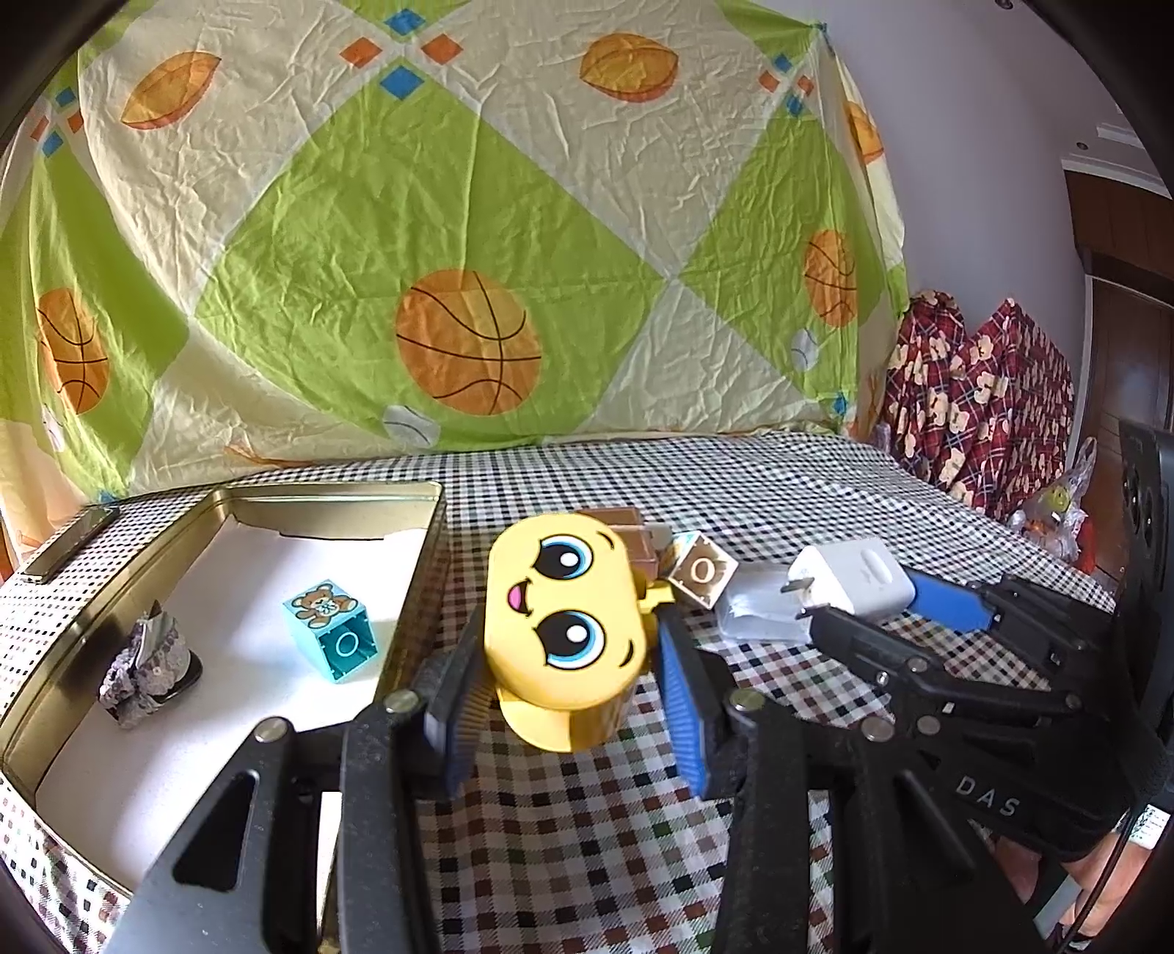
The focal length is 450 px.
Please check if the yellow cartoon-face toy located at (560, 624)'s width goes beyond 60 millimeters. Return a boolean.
False
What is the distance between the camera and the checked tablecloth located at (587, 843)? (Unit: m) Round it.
Roughly 0.12 meters
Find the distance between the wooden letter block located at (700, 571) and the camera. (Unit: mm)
Roughly 234 millimeters
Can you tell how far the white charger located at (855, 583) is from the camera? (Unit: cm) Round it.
Roughly 14 centimeters
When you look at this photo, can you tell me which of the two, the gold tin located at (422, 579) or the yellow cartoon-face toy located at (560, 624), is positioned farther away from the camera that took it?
The gold tin
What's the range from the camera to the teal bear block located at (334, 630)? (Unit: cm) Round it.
Roughly 18 centimeters
